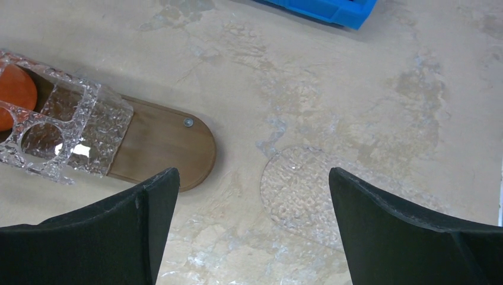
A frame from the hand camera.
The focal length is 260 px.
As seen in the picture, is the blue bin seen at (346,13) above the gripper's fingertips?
yes

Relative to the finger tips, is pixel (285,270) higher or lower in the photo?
lower

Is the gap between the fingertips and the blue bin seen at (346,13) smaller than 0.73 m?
yes

